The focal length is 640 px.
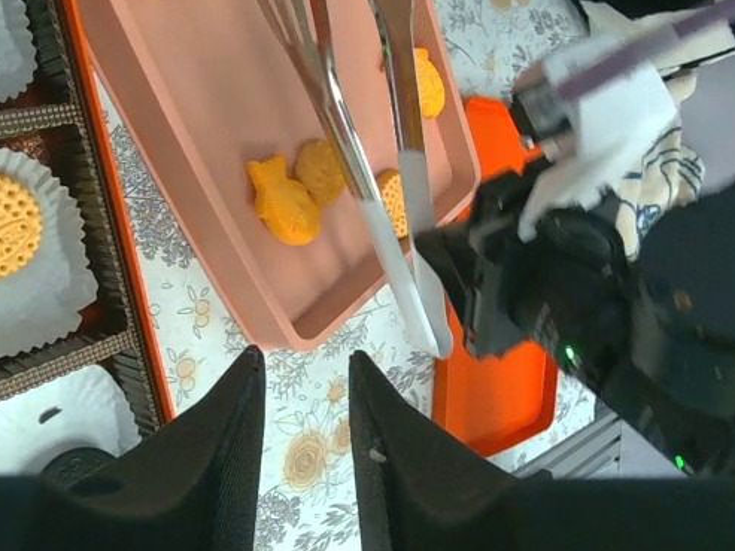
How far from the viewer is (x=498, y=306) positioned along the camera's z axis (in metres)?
0.307

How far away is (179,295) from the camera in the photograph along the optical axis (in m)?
0.360

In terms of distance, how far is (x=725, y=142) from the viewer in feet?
2.511

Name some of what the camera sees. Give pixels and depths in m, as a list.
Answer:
- tray [204,76]: 0.340 m

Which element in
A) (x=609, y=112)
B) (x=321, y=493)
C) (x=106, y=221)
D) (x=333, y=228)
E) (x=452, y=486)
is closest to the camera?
(x=452, y=486)

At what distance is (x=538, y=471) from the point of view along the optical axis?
0.717 metres

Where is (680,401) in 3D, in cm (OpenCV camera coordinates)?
(10.6, 4.3, 22.7)

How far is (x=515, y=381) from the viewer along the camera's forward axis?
65.8 centimetres

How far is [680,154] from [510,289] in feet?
1.868

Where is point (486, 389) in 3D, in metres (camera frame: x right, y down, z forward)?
(0.111, 0.108, 0.617)

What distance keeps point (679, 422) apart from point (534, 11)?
48.7cm

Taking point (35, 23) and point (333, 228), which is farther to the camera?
point (333, 228)

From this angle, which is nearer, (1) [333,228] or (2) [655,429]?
(2) [655,429]

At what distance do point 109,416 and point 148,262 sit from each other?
0.084 m

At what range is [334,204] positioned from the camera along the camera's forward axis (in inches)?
16.61

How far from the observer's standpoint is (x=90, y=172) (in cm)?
26.7

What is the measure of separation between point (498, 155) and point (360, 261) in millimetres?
219

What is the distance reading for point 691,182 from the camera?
30.73 inches
